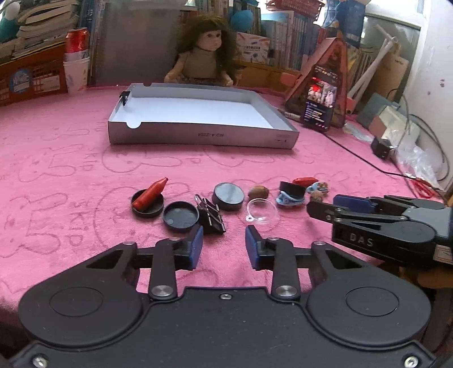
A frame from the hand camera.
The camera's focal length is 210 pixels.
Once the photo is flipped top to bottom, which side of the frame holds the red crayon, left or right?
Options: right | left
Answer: left
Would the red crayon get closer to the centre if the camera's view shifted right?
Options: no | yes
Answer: no
